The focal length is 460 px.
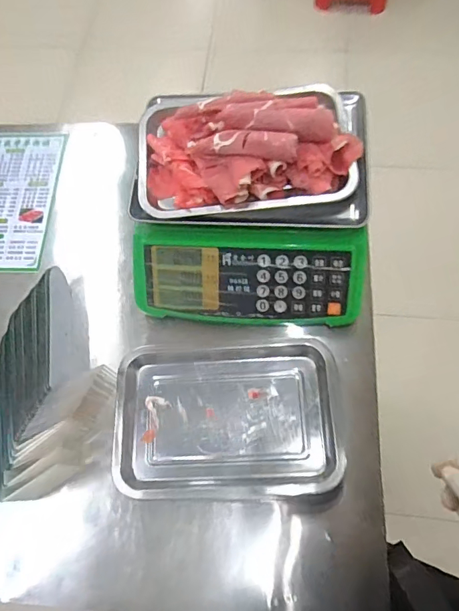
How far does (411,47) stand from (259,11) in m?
0.73

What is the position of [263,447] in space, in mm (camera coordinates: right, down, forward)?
(46, 193, 622)

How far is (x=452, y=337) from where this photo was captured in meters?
1.71

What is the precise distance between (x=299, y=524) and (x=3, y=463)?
1.270 feet

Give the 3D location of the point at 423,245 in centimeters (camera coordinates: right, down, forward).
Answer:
(75.5, -23.6, 178.7)

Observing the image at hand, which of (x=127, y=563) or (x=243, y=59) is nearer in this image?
(x=127, y=563)

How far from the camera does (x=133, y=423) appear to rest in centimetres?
64.2

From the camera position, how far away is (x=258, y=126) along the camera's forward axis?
1.941 ft

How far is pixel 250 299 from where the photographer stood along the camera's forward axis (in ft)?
2.22

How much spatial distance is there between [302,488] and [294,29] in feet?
7.02

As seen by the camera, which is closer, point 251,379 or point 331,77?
point 251,379

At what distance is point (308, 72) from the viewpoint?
2178 millimetres

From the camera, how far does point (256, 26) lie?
80.63 inches

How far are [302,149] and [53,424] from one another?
1.617ft

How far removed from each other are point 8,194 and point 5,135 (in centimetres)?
14.4

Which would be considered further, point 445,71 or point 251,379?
point 445,71

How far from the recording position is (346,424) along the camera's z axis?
0.63 m

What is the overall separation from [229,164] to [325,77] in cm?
186.9

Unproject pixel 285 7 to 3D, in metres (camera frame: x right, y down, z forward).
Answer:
(0.250, -1.336, 2.054)

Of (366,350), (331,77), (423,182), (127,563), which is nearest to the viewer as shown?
(127,563)

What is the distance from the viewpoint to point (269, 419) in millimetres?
635

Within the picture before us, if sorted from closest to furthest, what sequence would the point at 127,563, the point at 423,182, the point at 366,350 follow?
the point at 127,563, the point at 366,350, the point at 423,182

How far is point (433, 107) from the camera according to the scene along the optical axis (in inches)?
80.58
